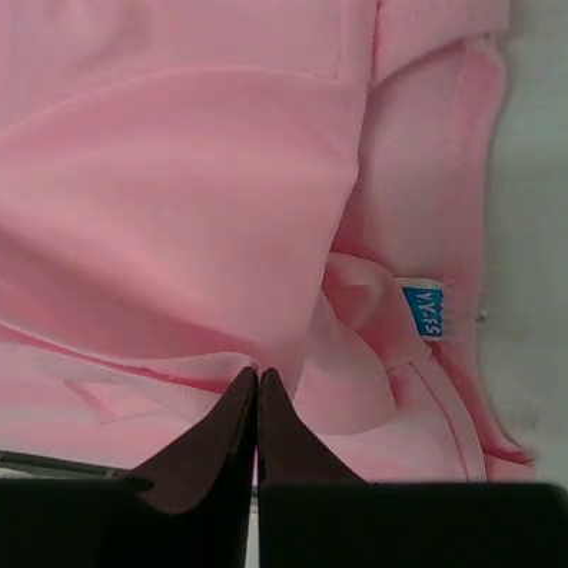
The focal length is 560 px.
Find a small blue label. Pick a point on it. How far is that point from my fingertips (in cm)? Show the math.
Where the fingertips would meet: at (259, 378), depth ≈ 14.9 cm
Small blue label: at (424, 311), depth ≈ 19.1 cm
Ahead = object depth − fingertip depth = 19.1 − 14.9 = 4.2 cm
Right of the fingertips ≈ 5.4 cm
Down from the fingertips ≈ -1.8 cm
Total distance = √(ahead² + right² + down²) = √(4.2² + 5.4² + (-1.8)²) = 7.1 cm
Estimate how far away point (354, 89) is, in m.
0.15
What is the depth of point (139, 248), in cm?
18.7
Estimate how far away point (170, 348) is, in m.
0.19
